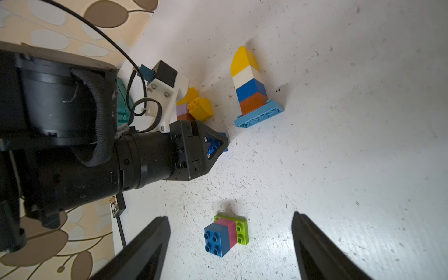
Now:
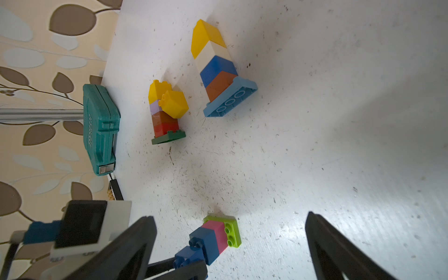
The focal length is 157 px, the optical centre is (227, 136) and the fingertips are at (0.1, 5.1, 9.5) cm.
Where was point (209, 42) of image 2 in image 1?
[249, 67]
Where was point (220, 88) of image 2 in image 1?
[254, 105]
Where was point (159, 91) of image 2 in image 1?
[189, 96]
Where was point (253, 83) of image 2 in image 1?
[281, 105]
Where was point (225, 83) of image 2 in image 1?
[259, 102]
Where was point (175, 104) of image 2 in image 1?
[203, 110]
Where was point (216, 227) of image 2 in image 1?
[229, 224]
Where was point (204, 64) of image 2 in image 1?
[242, 83]
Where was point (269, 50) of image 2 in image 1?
[298, 82]
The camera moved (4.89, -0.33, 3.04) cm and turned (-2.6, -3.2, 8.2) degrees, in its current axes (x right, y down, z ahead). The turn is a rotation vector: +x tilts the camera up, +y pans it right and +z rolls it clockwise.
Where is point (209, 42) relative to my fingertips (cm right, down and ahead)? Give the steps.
In image 1: (249, 67)
Lens distortion: small
Without the rotation = (249, 67) rotated by (2.6, 3.2, -8.2) degrees = (248, 55)
Disparity in x = 248 - 209 = 39 px
Pixels from centre = 248 - 227 = 21 px
Depth = (focal length * move right - pixels from centre * move ahead) / disparity = (157 * 4.89 - 21 * 3.04) / 39 = (767.73 - 63.84) / 39 = 703.89 / 39 = 18.0 cm
Right of the camera: about -2.0 cm
Down from the camera: about -10.0 cm
Offset = (right, down, depth) - fingertips = (-2.0, -10.0, 18.0) - (0.1, 5.1, 9.5) = (-2.1, -15.1, 8.5) cm
If I closed now, would that point be between the fingertips? no
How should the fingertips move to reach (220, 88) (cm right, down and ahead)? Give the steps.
In image 1: (254, 105)
Lens distortion: small
Without the rotation = (254, 105) rotated by (2.6, 3.2, -8.2) degrees = (258, 93)
Disparity in x = 258 - 220 = 38 px
Pixels from centre = 258 - 227 = 31 px
Depth = (focal length * move right - pixels from centre * move ahead) / disparity = (157 * 4.89 - 31 * 3.04) / 38 = (767.73 - 94.24) / 38 = 673.49 / 38 = 17.7 cm
Right of the camera: about -0.7 cm
Down from the camera: about -5.1 cm
Offset = (right, down, depth) - fingertips = (-0.7, -5.1, 17.7) - (0.1, 5.1, 9.5) = (-0.8, -10.2, 8.2) cm
If I closed now, would that point be between the fingertips? no
